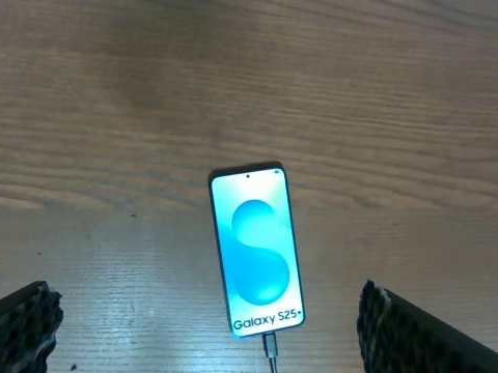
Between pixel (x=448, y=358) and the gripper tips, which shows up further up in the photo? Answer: In the photo, the gripper tips appear further up.
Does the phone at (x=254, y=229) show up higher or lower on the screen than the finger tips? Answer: The phone at (x=254, y=229) is higher in the camera image.
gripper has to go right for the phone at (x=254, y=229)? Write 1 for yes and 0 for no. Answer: 1
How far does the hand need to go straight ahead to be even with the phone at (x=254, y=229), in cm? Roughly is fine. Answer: That'd be 20 cm.
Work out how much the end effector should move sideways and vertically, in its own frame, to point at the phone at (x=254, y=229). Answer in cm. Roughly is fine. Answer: You'd move 4 cm to the right and 10 cm down.
